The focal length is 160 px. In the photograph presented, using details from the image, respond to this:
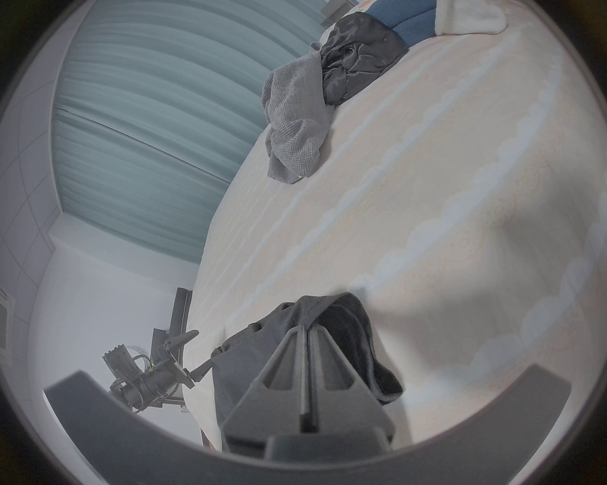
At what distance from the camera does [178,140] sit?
1016mm

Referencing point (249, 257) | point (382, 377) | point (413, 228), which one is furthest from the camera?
point (249, 257)

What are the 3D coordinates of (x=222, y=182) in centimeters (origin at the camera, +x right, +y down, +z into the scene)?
(-76.2, -56.9, 140.7)

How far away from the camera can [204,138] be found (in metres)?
1.07

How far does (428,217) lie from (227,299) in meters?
0.38

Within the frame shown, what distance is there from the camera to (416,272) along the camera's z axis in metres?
0.09

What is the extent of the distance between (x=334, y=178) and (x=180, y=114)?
151.0 cm

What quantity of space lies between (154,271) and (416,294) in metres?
2.77

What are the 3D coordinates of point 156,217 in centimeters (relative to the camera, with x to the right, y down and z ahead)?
(-170.8, -30.2, 151.5)

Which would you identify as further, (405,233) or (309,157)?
(309,157)

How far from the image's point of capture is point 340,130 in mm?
201

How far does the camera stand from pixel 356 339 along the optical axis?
89mm

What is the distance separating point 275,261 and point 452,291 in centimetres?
18.9

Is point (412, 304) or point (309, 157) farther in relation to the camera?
point (309, 157)

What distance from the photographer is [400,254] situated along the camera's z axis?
9.7cm

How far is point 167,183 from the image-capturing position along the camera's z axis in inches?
49.97

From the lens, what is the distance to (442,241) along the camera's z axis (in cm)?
7.7

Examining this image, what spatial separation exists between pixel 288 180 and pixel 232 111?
125.0cm

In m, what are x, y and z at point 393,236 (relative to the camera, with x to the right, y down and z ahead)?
(0.062, -0.005, 0.104)

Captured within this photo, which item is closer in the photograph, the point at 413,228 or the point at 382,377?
the point at 382,377

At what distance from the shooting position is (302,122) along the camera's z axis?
0.18 metres

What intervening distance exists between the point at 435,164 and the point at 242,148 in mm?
1464

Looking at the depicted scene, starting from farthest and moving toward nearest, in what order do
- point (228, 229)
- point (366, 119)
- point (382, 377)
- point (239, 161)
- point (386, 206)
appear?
point (239, 161) > point (228, 229) > point (366, 119) > point (386, 206) > point (382, 377)
